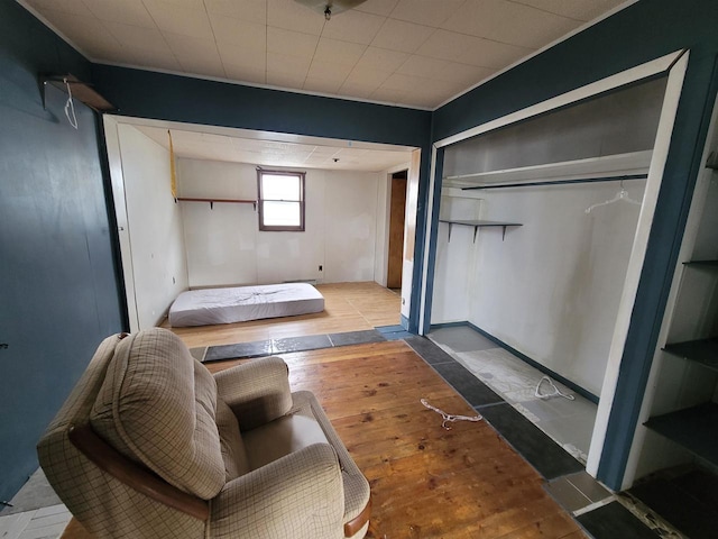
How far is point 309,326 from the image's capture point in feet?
12.0

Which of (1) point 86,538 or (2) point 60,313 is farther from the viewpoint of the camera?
(2) point 60,313

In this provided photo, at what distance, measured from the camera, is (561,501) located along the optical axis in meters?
1.45

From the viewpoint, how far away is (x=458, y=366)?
8.91 feet

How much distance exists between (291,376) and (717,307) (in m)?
2.66

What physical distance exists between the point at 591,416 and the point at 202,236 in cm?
562

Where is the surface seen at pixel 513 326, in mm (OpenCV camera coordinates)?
(1671, 614, 3123)

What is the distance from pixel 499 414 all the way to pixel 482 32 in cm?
247

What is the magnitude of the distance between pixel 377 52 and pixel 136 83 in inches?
75.3

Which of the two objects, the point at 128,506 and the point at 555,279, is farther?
the point at 555,279

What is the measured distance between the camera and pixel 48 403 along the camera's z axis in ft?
5.38

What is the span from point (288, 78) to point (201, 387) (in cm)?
236

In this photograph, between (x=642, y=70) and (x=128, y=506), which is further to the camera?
(x=642, y=70)

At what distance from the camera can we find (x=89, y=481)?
0.71m

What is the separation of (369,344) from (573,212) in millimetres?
2272

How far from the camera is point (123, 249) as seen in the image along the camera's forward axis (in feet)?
8.32

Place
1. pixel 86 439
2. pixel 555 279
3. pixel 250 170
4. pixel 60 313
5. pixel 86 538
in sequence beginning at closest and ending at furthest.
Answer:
pixel 86 439, pixel 86 538, pixel 60 313, pixel 555 279, pixel 250 170

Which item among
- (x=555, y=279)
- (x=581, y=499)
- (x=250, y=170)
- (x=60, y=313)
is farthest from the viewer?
(x=250, y=170)

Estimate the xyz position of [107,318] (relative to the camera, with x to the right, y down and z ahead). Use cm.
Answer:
(-201, 39, 230)

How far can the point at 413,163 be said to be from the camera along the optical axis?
324cm

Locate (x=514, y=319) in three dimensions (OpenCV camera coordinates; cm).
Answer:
(168, 54, 311)

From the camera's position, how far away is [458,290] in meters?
3.67

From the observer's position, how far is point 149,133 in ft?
10.6
